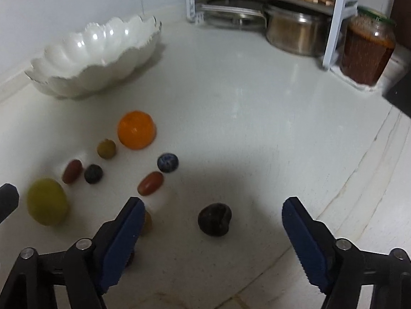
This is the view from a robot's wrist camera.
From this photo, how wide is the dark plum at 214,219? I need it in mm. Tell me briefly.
The dark plum at 214,219: about 27 mm.

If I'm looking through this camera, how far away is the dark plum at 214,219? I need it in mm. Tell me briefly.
169 mm.

